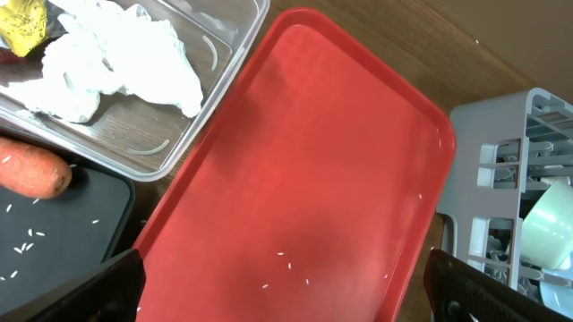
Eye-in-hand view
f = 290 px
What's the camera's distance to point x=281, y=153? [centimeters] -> 33.0 cm
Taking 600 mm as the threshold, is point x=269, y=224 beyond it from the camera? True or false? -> false
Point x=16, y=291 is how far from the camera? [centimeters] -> 23.6 cm
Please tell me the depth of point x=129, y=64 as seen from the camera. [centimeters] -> 25.5 cm
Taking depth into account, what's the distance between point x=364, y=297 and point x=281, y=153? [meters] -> 0.201 m
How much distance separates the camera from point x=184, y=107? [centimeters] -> 27.0 cm
